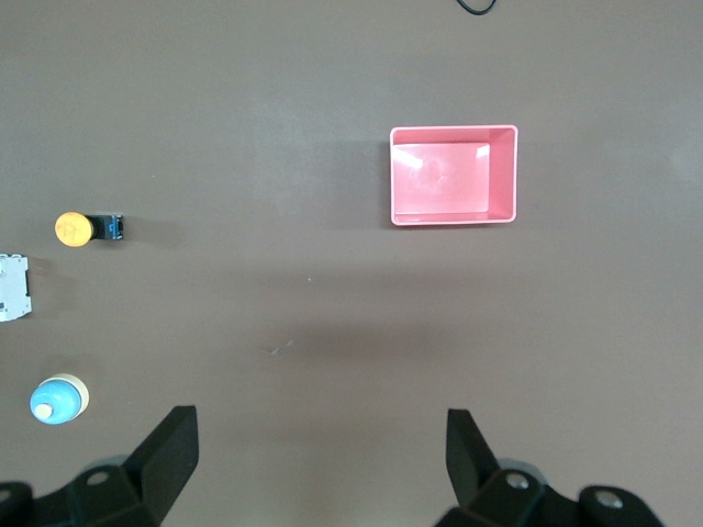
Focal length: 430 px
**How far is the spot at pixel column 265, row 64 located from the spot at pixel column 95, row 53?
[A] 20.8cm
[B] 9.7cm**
A

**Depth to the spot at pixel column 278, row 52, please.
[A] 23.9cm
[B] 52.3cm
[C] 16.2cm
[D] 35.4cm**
B

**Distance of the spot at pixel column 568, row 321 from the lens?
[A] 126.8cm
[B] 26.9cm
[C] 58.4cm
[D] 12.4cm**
C

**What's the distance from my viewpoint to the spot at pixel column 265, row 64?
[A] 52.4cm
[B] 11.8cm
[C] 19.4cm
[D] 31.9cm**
A

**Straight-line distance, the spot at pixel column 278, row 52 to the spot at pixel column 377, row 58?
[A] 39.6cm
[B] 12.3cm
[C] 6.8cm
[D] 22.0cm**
B

